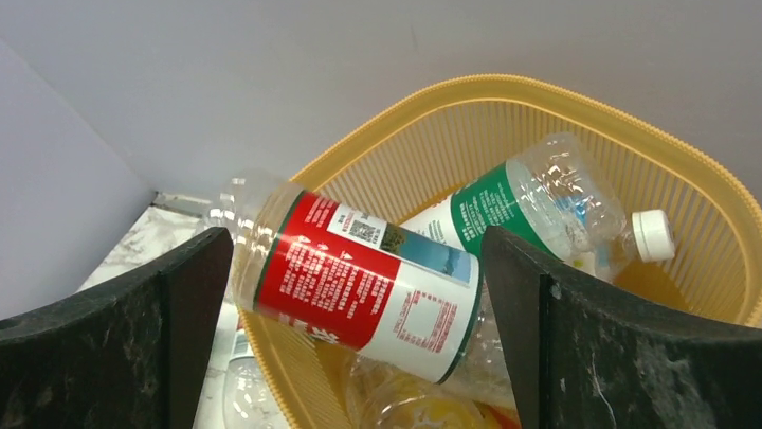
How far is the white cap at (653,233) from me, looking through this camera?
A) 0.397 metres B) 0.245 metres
B
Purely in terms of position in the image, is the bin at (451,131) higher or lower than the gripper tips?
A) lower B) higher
B
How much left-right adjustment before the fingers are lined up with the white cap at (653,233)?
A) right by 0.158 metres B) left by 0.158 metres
A
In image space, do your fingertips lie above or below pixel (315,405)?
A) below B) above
B
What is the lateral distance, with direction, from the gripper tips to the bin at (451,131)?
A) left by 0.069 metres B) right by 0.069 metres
B
